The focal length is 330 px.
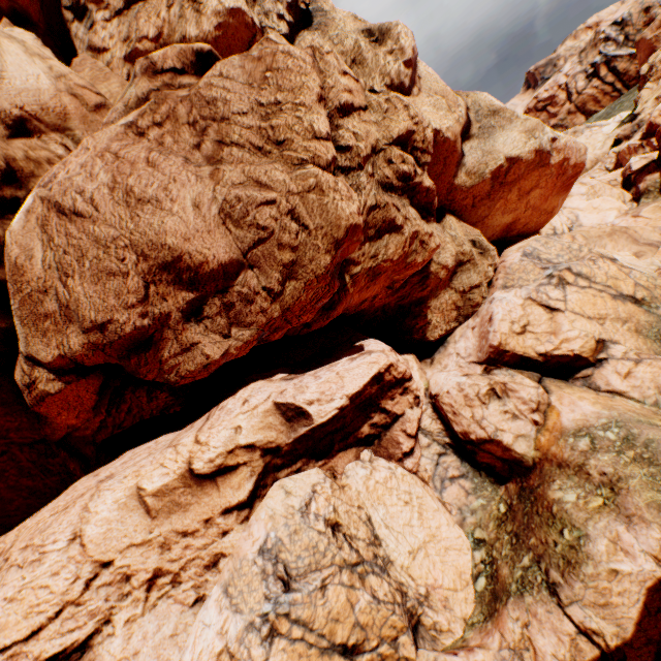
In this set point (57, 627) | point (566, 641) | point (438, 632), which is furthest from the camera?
point (438, 632)

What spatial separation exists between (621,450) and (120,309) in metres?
14.1

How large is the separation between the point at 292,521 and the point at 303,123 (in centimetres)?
1112

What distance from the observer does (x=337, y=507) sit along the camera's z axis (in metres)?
10.3

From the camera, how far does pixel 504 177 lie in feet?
47.1

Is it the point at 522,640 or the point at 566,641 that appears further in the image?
the point at 522,640

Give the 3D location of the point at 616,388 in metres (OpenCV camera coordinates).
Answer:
(9.51, 1.94, 11.01)

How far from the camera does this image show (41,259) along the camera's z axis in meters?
8.34

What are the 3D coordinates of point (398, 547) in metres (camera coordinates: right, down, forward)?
(2.27, 7.29, 11.08)

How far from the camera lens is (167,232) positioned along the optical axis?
328 inches

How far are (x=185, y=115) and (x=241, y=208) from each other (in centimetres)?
351

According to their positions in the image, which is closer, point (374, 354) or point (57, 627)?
point (57, 627)

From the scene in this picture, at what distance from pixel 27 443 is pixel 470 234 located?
18825 millimetres

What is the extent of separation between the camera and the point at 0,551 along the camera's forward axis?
28.8 ft

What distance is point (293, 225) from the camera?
890cm

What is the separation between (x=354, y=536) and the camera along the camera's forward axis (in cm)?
1025

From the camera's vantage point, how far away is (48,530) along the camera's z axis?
27.1 feet

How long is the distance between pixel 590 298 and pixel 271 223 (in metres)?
12.0

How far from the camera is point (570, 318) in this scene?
1200 cm

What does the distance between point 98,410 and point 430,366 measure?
1390 cm

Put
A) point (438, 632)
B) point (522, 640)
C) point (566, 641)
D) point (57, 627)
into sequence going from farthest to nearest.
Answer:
point (438, 632)
point (522, 640)
point (566, 641)
point (57, 627)

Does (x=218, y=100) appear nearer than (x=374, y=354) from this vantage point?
Yes

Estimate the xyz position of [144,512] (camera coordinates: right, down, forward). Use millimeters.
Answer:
(-4852, 4744, 8602)
